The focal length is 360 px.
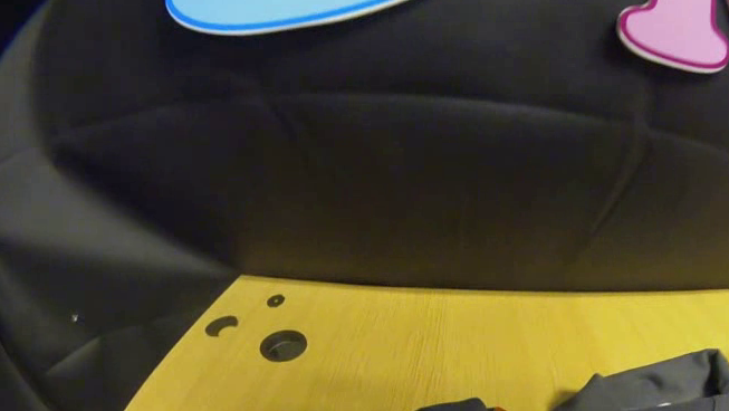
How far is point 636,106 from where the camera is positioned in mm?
229

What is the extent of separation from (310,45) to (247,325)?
13.76 inches

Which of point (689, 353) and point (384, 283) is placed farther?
point (384, 283)

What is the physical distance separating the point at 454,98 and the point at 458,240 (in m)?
0.168

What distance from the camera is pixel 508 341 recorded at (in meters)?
0.319

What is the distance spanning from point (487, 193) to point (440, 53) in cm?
15.1

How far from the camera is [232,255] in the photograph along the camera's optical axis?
45.7 cm

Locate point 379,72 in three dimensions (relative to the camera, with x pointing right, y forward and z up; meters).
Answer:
(0.004, 0.270, 0.121)

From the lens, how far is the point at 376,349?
34.2 cm

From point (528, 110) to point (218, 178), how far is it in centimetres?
31.2

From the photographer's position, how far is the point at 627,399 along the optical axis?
0.637 ft

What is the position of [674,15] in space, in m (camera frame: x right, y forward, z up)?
(0.221, 0.168, 0.196)

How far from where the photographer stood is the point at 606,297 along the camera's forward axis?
1.143 feet

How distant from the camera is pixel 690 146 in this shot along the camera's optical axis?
0.740ft

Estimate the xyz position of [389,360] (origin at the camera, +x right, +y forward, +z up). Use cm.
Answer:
(1.7, 32.4, -17.2)

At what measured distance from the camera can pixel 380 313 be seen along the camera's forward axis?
1.312 feet

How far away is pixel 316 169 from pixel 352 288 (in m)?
0.193

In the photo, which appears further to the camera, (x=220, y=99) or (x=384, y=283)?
(x=384, y=283)

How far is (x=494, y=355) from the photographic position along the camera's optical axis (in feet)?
1.002

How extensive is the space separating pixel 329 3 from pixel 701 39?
0.995 ft
